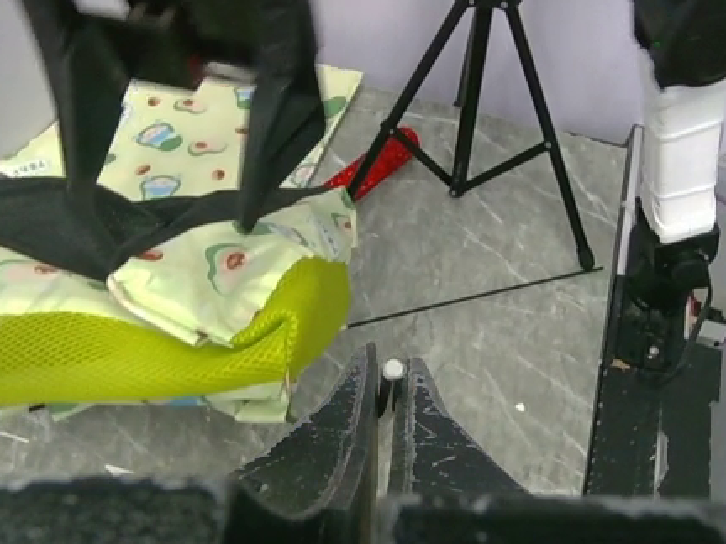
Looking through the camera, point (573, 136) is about 0.890 m away.
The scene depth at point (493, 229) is 0.788 m.
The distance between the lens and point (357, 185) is 0.726 m.
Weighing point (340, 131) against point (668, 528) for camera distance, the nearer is point (668, 528).
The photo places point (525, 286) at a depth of 0.738 m.
